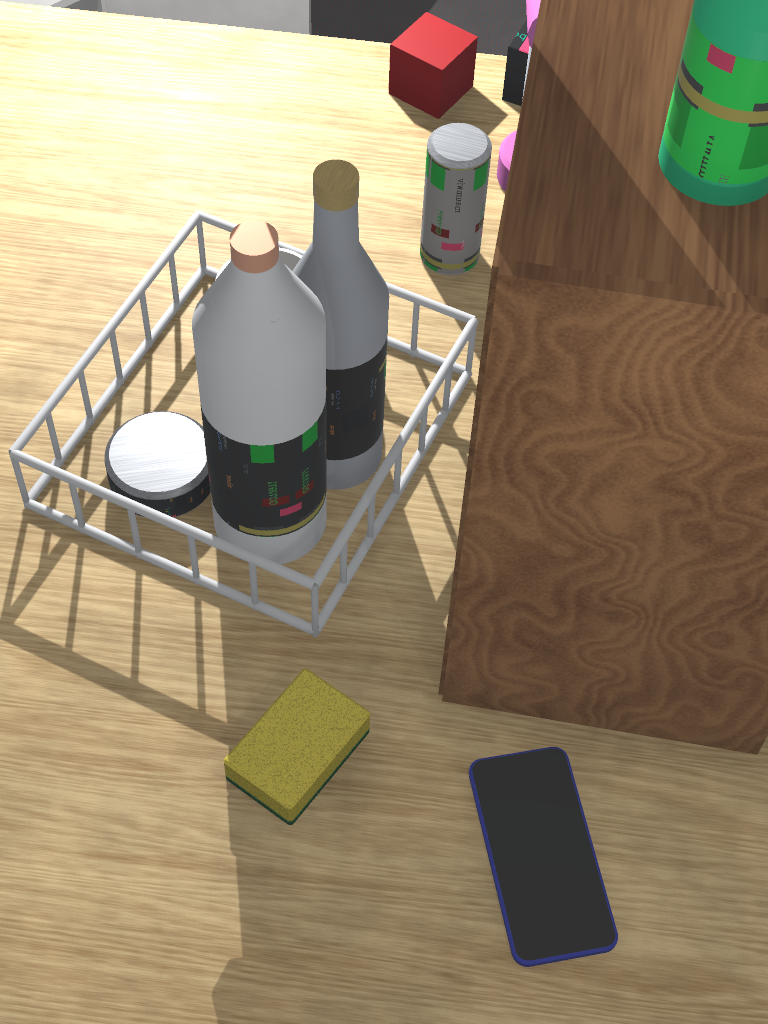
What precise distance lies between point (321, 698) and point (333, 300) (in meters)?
0.278

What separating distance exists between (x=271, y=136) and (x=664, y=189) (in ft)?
2.407

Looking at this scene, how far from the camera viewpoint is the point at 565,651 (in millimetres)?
1036

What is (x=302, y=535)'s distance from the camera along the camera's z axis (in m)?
1.168

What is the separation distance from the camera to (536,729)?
43.92 inches

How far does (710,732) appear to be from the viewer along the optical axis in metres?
1.094

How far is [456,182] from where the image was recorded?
1263mm

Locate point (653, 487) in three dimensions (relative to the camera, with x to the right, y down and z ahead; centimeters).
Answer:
(15.1, -1.4, 86.9)

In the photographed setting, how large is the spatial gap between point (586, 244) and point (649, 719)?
441mm

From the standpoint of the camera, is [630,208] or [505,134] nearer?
[630,208]

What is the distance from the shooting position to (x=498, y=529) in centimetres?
93.1

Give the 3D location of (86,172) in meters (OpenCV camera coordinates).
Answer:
(-0.273, -0.311, 1.417)

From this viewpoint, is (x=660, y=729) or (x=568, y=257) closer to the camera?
(x=568, y=257)

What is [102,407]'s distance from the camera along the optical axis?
1.258m

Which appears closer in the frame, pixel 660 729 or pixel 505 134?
pixel 660 729

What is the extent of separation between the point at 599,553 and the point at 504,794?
0.752ft

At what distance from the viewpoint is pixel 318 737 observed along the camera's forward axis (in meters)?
1.073

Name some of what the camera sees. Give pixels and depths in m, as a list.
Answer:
- bottle [263,399]: 1.016 m
- can [454,197]: 1.277 m
